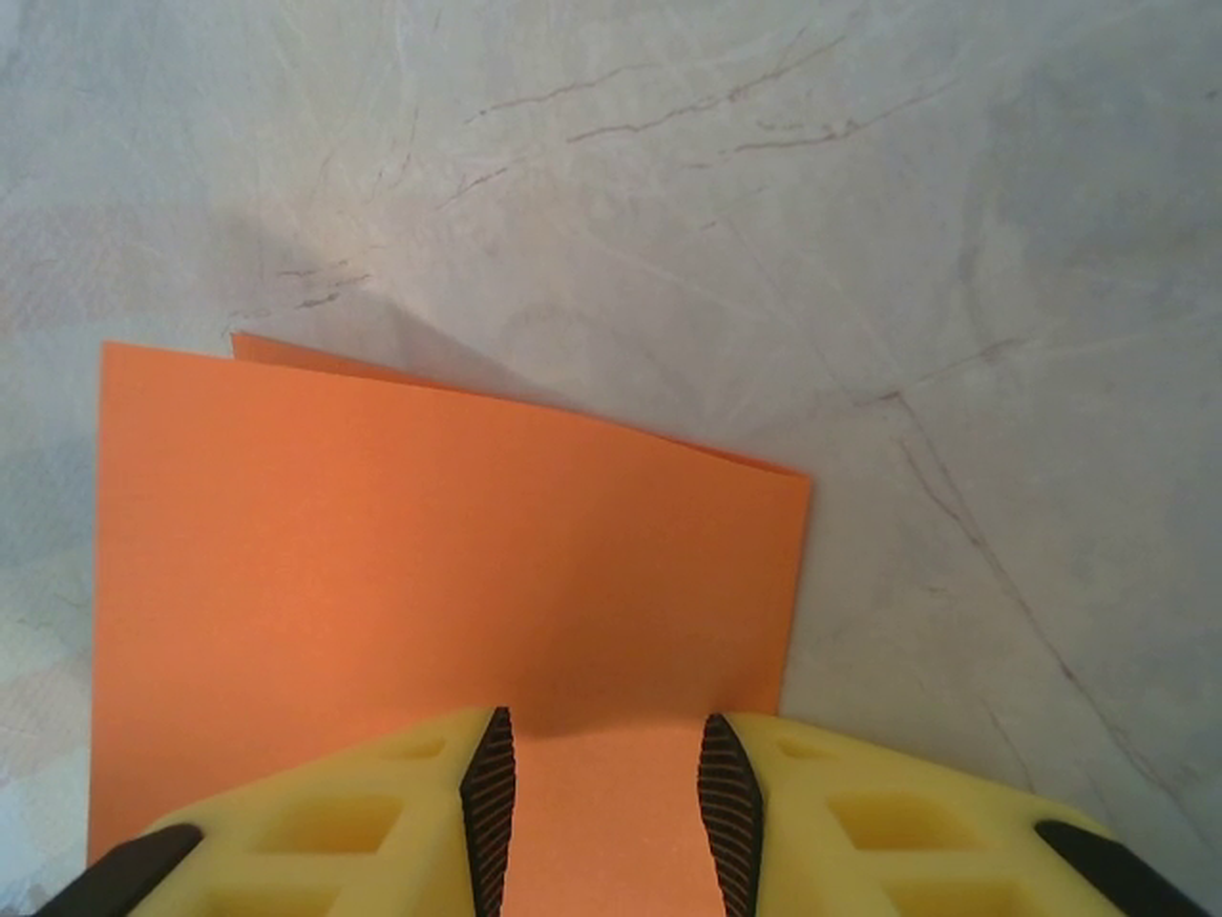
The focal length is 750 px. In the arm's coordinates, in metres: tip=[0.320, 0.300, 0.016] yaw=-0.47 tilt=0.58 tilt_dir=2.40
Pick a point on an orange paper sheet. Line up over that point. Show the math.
Orange paper sheet: at (350, 549)
Going straight down, the gripper lands at: (619, 738)
Offset right in the picture ≈ -0.038 m
Offset up in the picture ≈ 0.020 m
Picture right, in the arm's axes = (cos(yaw), sin(yaw)) = (cos(-0.47), sin(-0.47)) = (0.892, -0.453)
Picture up, in the arm's axes = (-sin(yaw), cos(yaw)) = (0.453, 0.892)
Move = offset right * picture right + offset up * picture up = -0.038 * (0.892, -0.453) + 0.020 * (0.453, 0.892) = (-0.025, 0.035) m
Target = tip + move = (0.320, 0.300) + (-0.025, 0.035) = (0.295, 0.335) m
Length of the move = sqrt((-0.025)^2 + 0.035^2) = 0.043 m
Lined up already (within 0.02 m)? 0.043 >= 0.02, so no
